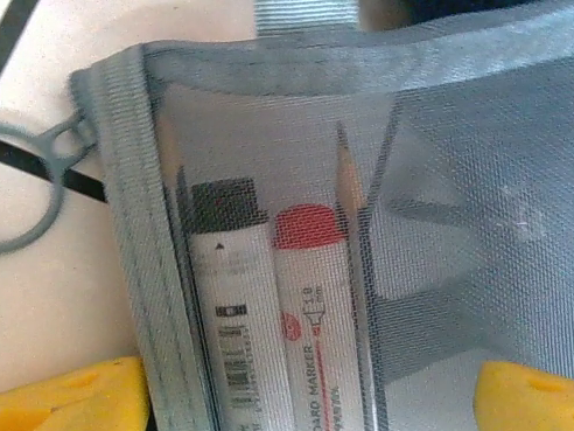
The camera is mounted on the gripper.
By my estimate, the spot at pixel (x=250, y=327) is 9 cm from the camera.
In camera coordinates, the spot at pixel (x=515, y=94) has a depth of 10 cm.
Between the spot at pixel (x=103, y=398) and the spot at pixel (x=401, y=153), the one closer to the camera is the spot at pixel (x=103, y=398).
The range from the camera to the spot at pixel (x=133, y=73) is 9 cm.
The distance of the spot at pixel (x=515, y=94) from the spot at pixel (x=103, y=398) is about 10 cm.
The depth at the spot at pixel (x=489, y=91) is 10 cm.
